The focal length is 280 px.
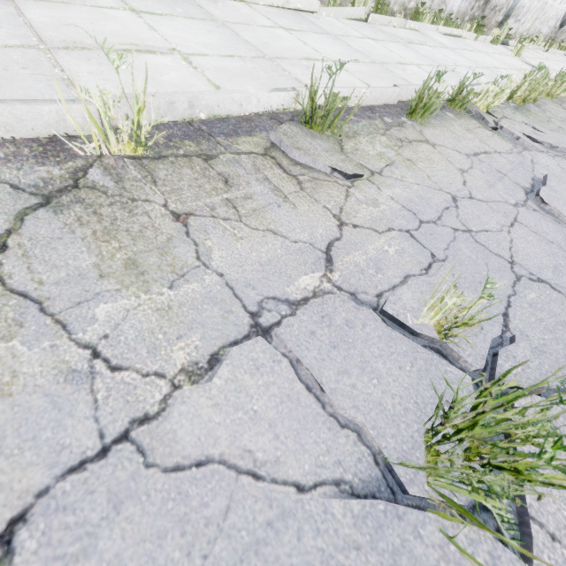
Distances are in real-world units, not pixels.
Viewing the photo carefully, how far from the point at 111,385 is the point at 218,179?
116cm

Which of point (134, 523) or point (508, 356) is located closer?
point (134, 523)

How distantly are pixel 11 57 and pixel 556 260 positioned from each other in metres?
3.90

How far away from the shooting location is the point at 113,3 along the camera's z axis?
2.87 metres

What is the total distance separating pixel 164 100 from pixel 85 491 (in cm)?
193

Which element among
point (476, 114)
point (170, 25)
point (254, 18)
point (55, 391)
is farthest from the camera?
point (254, 18)

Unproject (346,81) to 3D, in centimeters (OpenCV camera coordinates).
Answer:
(72, -228, 321)

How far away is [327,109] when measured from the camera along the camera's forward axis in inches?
82.7

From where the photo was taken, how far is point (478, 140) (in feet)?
10.3

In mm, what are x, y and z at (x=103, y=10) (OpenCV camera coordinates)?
(-1699, -2576, 2672)

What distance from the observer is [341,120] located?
238 centimetres

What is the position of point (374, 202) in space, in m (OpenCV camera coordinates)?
(0.60, -0.52, 1.85)

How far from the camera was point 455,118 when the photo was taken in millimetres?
3393

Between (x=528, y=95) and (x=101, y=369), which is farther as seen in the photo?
(x=528, y=95)

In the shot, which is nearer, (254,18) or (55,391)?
(55,391)

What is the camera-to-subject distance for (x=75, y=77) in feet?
6.12

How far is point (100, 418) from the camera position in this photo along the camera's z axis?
2.68 feet

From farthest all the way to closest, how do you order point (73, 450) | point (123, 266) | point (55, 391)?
point (123, 266), point (55, 391), point (73, 450)

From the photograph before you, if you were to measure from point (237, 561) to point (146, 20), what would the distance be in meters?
4.09

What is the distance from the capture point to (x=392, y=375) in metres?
1.09

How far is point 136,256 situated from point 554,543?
1.70 metres

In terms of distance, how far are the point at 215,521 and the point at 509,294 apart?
5.94ft

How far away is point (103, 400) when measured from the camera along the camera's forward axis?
84 centimetres
